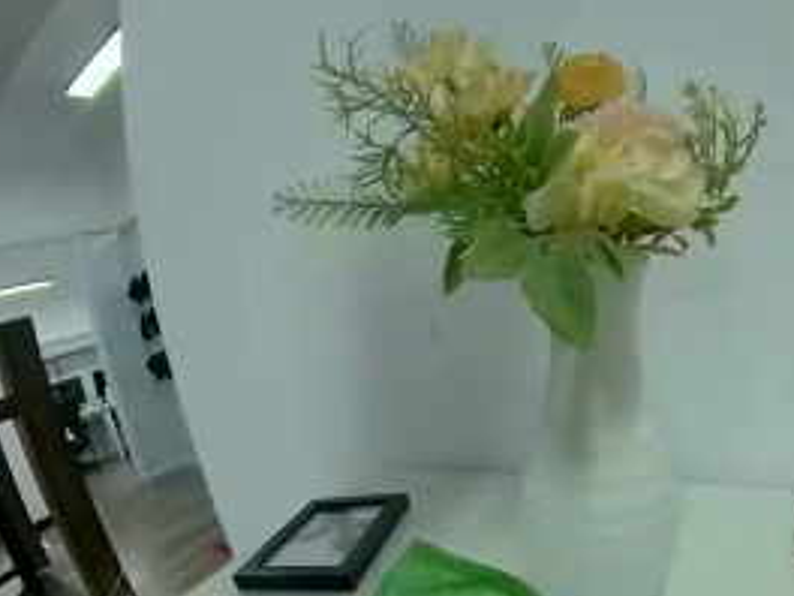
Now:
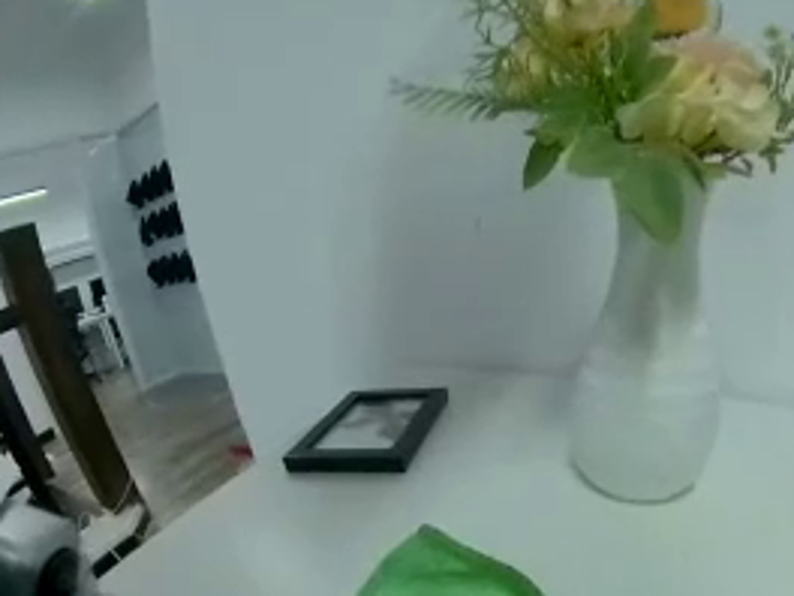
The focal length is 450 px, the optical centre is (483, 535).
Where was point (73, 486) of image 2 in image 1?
[67, 576]
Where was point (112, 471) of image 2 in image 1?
[103, 564]
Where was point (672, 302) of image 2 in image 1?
[608, 406]
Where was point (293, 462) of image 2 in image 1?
[243, 579]
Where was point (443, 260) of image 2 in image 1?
[403, 362]
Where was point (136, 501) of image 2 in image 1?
[127, 594]
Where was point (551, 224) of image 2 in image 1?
[499, 321]
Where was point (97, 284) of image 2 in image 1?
[99, 375]
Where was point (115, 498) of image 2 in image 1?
[105, 591]
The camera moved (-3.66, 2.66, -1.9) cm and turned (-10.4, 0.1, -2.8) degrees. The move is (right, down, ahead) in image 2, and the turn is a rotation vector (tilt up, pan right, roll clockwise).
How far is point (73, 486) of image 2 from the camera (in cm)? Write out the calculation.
Match in image 1: (67, 576)
Lens distortion: too large to triangulate
Depth by eye ≈ 197.3 cm
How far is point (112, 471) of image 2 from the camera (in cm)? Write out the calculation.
Match in image 1: (103, 564)
Lens distortion: too large to triangulate
Depth by eye ≈ 153.5 cm
